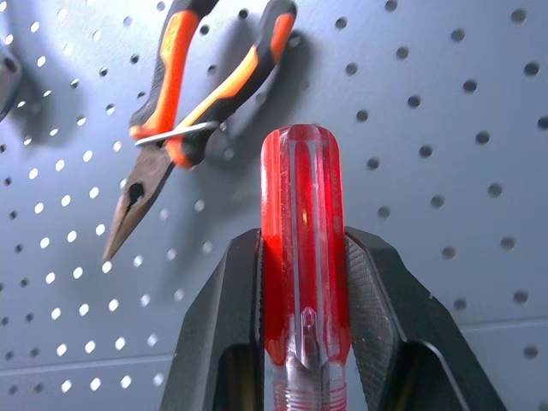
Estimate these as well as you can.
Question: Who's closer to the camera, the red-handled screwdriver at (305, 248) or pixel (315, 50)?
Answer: The red-handled screwdriver at (305, 248).

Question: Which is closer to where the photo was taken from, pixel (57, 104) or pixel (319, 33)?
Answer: Pixel (319, 33).

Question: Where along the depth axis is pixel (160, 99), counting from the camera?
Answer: Approx. 0.173 m.

